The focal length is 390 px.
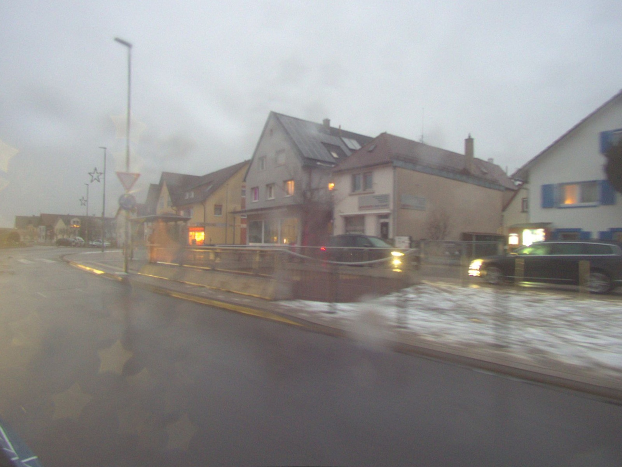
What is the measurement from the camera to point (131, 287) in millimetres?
11308

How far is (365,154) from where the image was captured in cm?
2773

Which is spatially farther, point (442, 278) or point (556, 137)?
point (556, 137)

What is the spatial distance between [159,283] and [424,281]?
805 cm

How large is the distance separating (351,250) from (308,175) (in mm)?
18680

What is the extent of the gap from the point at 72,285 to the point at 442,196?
78.0 feet

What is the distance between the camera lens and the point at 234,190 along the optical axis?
52.9 meters

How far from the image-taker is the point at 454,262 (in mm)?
21646

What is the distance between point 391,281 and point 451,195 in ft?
61.6

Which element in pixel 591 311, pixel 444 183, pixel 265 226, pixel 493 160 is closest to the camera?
pixel 591 311

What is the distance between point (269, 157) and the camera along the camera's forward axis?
35.6 metres

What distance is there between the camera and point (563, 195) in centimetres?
1929

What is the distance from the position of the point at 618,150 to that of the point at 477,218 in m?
16.5

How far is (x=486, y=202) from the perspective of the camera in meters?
32.9

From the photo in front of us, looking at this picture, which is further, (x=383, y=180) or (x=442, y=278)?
(x=383, y=180)

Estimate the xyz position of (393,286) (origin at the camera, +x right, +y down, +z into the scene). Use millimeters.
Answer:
(2620, 1632, 12297)

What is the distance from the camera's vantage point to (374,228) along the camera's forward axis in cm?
2626

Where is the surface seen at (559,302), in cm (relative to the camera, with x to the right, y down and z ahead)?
(537, 145, 849)

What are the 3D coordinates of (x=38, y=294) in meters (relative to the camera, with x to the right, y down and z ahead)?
(-7.19, 1.57, 10.15)

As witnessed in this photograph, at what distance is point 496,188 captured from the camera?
34.0 meters

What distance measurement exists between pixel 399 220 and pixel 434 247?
4.35m

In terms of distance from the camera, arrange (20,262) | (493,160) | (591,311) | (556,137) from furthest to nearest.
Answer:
(493,160)
(20,262)
(556,137)
(591,311)

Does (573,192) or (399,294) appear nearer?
(399,294)
